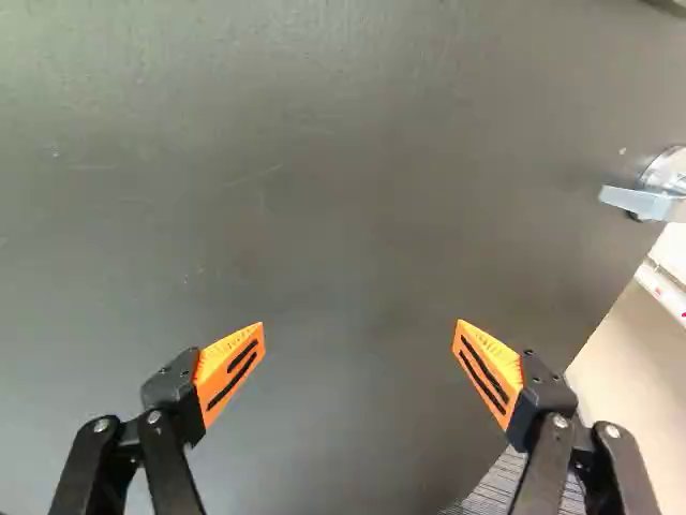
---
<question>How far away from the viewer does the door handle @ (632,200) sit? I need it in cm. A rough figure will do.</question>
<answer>The camera is separated from the door handle @ (632,200) by 24 cm.</answer>
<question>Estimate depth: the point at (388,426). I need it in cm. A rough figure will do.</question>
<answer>The point at (388,426) is at a depth of 40 cm.</answer>
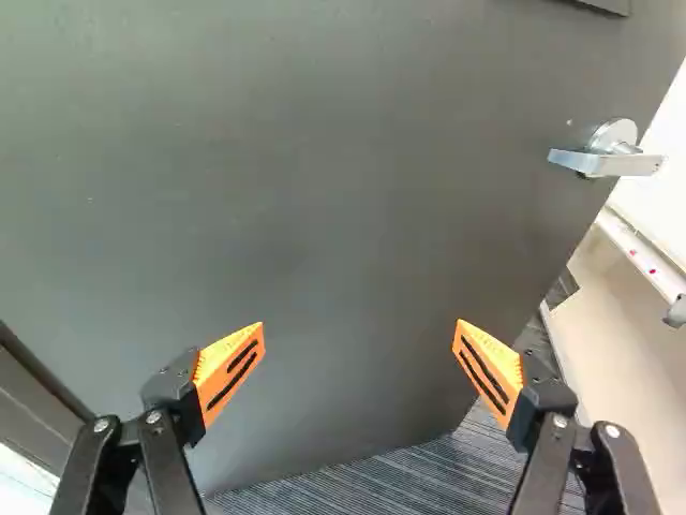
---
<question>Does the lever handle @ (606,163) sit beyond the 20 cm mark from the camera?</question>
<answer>Yes</answer>
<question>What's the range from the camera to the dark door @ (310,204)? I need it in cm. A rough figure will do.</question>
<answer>The dark door @ (310,204) sits 31 cm from the camera.</answer>
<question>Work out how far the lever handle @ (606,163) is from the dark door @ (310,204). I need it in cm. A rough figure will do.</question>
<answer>The real-world distance between the lever handle @ (606,163) and the dark door @ (310,204) is approximately 38 cm.</answer>
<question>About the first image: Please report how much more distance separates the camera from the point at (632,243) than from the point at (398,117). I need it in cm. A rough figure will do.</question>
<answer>With the point at (398,117) set to zero depth, the point at (632,243) sits at 14 cm.</answer>
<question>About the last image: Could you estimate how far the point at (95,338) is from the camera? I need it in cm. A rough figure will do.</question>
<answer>The z-distance from the camera to the point at (95,338) is 35 cm.</answer>
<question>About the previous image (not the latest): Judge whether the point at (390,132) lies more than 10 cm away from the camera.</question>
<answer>Yes</answer>
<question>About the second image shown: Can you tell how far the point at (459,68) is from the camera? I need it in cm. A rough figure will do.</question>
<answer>The depth of the point at (459,68) is 26 cm.</answer>
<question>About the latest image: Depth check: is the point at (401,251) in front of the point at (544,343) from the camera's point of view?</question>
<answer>Yes</answer>
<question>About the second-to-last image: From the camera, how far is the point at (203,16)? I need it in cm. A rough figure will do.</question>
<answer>Relative to the camera, the point at (203,16) sits at a depth of 13 cm.</answer>
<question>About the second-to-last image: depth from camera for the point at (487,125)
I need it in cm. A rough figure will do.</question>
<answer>The depth of the point at (487,125) is 20 cm.</answer>
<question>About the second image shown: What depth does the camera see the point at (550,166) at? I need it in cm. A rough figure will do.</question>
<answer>In camera coordinates, the point at (550,166) has a depth of 36 cm.</answer>
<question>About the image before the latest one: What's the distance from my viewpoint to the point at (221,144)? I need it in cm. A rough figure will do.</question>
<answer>The distance between the lens and the point at (221,144) is 16 cm.</answer>
